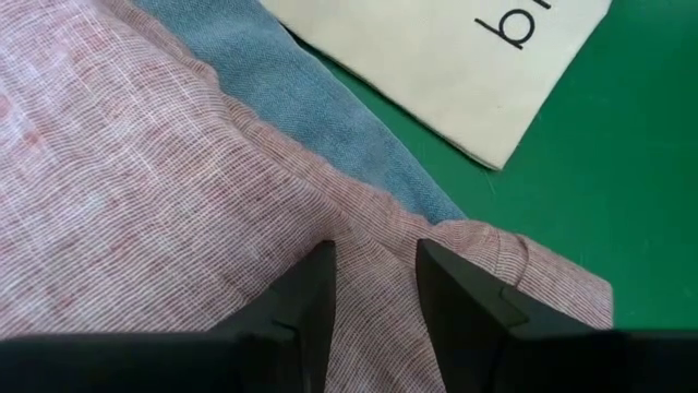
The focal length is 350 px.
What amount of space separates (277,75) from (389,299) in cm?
10.2

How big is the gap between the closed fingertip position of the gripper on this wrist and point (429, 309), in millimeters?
21

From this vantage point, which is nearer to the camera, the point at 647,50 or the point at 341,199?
the point at 341,199

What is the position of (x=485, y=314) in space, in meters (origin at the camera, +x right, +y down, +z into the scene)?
(0.026, 0.023, 0.067)

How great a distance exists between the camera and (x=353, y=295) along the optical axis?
0.369 ft

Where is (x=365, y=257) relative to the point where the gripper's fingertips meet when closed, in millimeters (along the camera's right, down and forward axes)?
(-5, 1, 8)

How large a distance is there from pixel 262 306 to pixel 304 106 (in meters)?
0.106

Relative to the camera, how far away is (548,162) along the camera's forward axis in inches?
7.77

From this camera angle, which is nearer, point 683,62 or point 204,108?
point 204,108

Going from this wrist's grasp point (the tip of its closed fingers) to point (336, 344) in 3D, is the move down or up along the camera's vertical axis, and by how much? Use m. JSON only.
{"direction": "down", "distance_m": 0.027}

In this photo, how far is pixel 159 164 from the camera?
0.100 metres

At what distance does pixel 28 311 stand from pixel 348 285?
85 millimetres

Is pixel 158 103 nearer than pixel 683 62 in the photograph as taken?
Yes

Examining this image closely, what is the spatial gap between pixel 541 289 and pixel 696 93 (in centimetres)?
18.6

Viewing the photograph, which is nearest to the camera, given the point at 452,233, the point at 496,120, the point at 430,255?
the point at 430,255

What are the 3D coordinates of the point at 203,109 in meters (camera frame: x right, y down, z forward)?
(-0.043, -0.026, 0.105)

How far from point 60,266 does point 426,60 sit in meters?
0.185

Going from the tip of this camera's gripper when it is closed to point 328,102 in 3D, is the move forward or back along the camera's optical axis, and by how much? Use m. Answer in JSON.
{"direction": "forward", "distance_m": 0.046}

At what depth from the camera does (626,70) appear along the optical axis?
0.202m

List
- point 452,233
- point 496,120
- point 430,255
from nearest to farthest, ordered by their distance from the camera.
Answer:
point 430,255
point 452,233
point 496,120

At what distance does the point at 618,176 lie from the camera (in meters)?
0.199

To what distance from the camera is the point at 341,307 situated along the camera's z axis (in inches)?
4.36

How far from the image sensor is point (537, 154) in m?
0.197

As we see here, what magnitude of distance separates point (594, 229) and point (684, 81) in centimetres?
10.3

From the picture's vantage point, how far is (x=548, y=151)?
0.198 metres

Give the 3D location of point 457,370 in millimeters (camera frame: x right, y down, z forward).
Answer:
(26, 41, 83)

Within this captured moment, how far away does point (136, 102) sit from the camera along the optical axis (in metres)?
0.102
